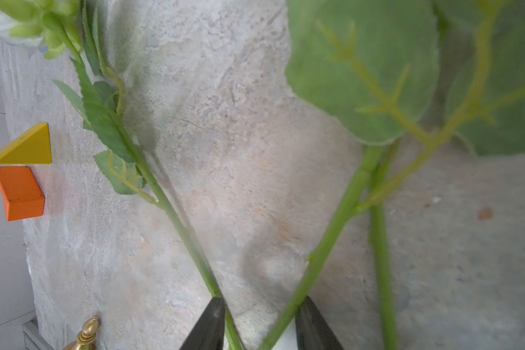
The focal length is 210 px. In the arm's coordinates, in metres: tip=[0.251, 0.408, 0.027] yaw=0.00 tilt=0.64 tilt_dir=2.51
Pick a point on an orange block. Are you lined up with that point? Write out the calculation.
Orange block: pixel (17, 176)
Where the gripper would land if it went straight down: (275, 287)
Offset right in the picture ≈ -0.363 m
Offset up in the picture ≈ 0.040 m
Picture right, in the arm's axes = (cos(yaw), sin(yaw)) = (cos(0.00), sin(0.00)) = (1.000, 0.000)
Picture up, in the arm's axes = (-sin(yaw), cos(yaw)) = (0.000, 1.000)
Move = offset right · picture right + offset up · picture up = -0.363 · (1.000, 0.000) + 0.040 · (0.000, 1.000) = (-0.363, 0.040) m
Goal = tip + move = (0.251, 0.408) + (-0.363, 0.040) = (-0.112, 0.448) m
Distance to move = √((-0.363)² + 0.040²) = 0.365 m
Lined up (within 0.02 m)? 0.365 ≥ 0.02, so no
